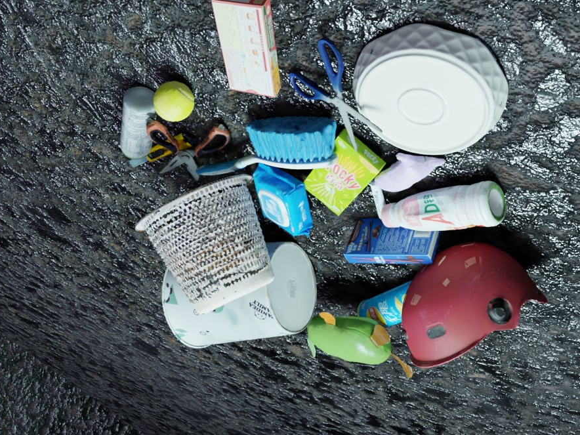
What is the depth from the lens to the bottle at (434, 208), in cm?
95.1
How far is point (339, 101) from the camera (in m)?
0.833
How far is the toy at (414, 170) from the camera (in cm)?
92.8
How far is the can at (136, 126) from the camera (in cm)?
106.9
